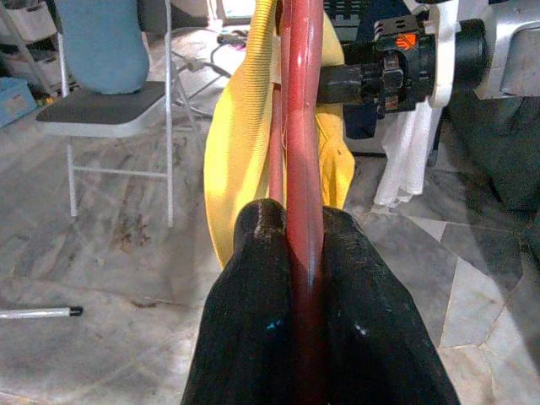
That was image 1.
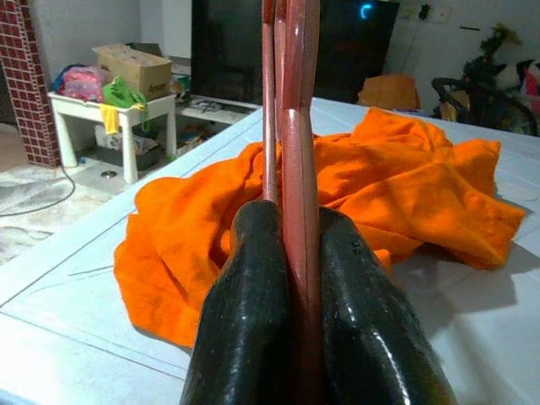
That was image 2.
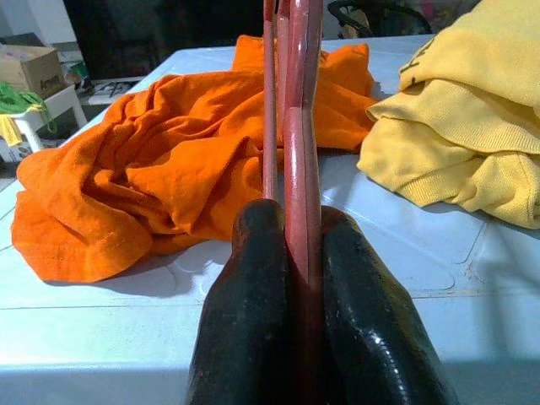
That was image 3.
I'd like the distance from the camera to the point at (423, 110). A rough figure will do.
It's roughly 0.24 m from the lens.
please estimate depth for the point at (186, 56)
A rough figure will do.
Its depth is about 0.72 m.
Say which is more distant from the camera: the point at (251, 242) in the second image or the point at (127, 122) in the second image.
Farther: the point at (127, 122) in the second image
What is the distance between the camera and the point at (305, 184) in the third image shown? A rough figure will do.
The depth is 0.08 m.
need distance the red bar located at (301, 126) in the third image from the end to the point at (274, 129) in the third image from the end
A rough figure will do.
Roughly 0.07 m in a straight line.
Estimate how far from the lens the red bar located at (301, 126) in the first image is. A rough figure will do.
It's about 0.08 m away.
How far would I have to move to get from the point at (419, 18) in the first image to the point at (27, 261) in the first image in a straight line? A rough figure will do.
I get 1.33 m.
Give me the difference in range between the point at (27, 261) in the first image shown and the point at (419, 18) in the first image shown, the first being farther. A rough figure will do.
0.89 m more distance.
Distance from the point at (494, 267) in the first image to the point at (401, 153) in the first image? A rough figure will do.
Best guess: 0.45 m.
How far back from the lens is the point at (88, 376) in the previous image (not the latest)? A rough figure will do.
0.15 m from the camera.
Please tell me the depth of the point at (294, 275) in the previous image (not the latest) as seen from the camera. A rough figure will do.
Around 0.07 m.
